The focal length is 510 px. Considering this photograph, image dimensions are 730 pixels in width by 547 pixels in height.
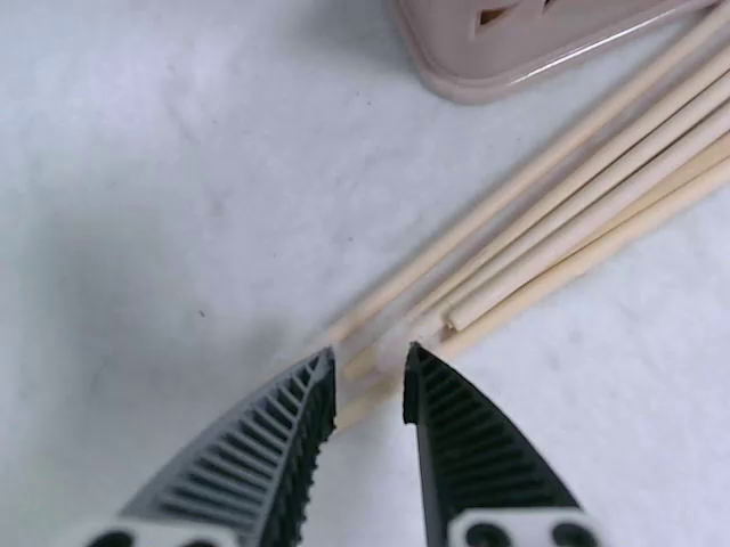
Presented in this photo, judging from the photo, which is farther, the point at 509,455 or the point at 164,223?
the point at 164,223

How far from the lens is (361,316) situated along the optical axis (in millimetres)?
151

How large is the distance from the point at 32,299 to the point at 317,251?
3.77 inches

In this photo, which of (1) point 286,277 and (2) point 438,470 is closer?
(2) point 438,470

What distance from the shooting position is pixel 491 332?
146 millimetres

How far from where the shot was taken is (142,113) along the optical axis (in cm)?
17.5

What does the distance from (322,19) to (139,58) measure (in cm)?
6.5

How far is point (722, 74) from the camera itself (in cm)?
14.9

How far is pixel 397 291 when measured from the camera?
5.96 inches

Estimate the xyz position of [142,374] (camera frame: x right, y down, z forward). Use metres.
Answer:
(-0.069, 0.031, 0.159)

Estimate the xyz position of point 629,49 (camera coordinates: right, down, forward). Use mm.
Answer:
(79, -68, 156)

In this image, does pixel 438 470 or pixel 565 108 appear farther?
pixel 565 108

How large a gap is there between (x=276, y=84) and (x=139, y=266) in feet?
0.242

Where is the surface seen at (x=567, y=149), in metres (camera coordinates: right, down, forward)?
(0.059, -0.037, 0.151)

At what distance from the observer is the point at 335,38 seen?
17.0 cm

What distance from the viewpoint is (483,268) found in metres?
0.149

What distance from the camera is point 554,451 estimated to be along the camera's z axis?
13.9 cm

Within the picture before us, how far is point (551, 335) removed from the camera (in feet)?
0.474

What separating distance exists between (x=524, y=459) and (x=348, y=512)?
0.243 feet

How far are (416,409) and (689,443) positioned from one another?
7.9cm
